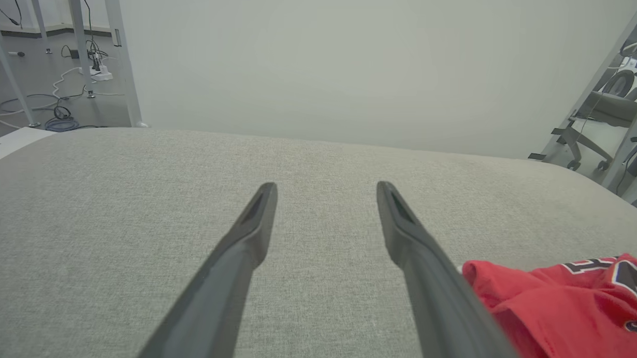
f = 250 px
Q: What's the camera's distance to the pale wall @ (348, 62) in m?
A: 0.581 m
Q: Would you say the spot at (67, 324) is behind the spot at (314, 105), depth-wise, from the camera's view? Reply YES or NO.
A: NO
Q: ok so the spot at (533, 268) and the spot at (462, 209), which one is further away from the camera in this shot
A: the spot at (462, 209)
Q: Say the depth of the spot at (158, 271). (in m)
A: 0.199 m
Q: Now find how far the pale wall @ (348, 62) is from the spot at (158, 271). (in m)
A: 0.552 m
Q: Relative to the camera, is the spot at (153, 255) nearer than the spot at (90, 336)? Reply YES or NO.
A: NO
